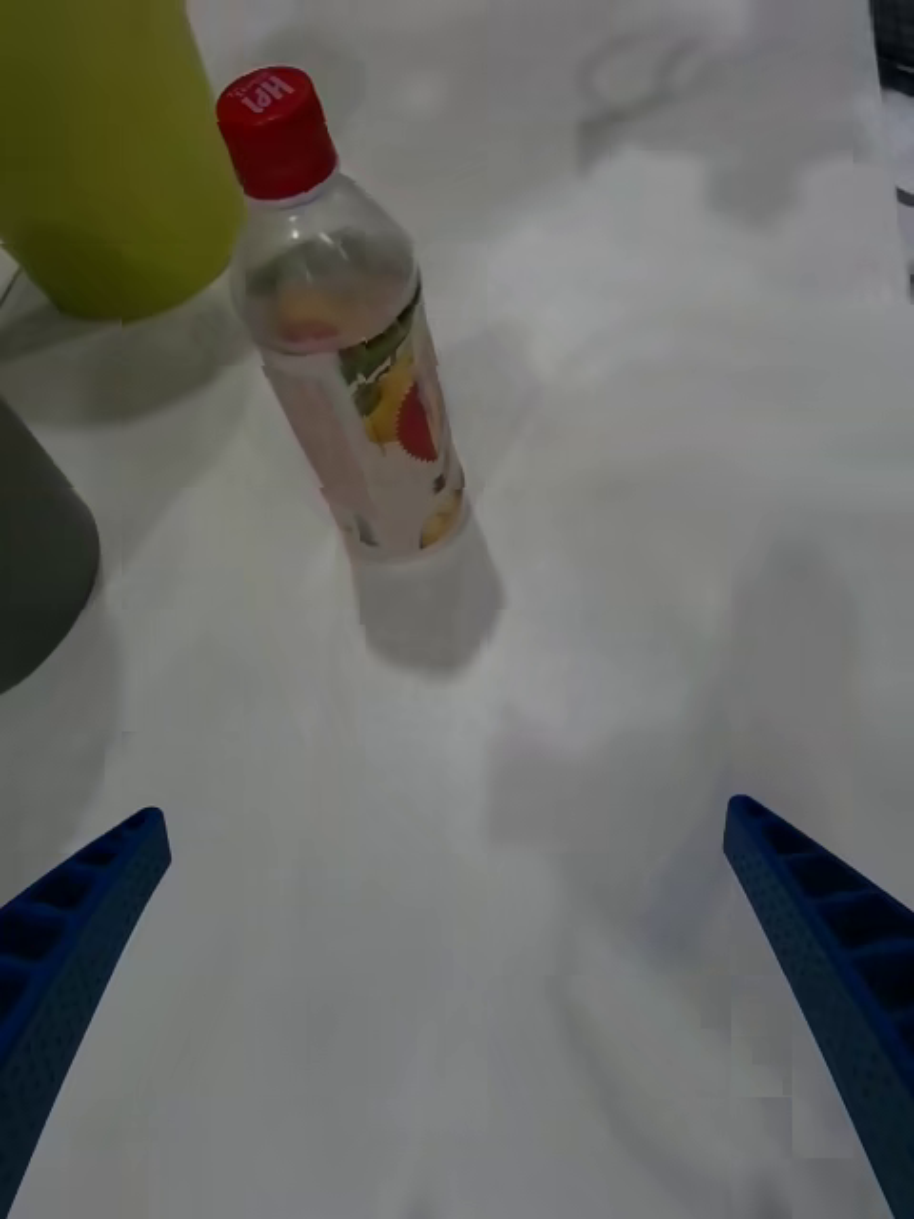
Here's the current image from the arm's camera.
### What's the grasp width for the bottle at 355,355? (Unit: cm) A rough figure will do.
Probably around 6 centimetres.

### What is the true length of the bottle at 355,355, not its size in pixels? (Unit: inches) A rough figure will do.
8 inches.

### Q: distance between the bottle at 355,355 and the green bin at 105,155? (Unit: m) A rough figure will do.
0.28 metres or so.

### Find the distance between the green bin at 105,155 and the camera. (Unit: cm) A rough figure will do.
I'd estimate 41 centimetres.

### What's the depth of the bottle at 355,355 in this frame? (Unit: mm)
Approximately 262 millimetres.

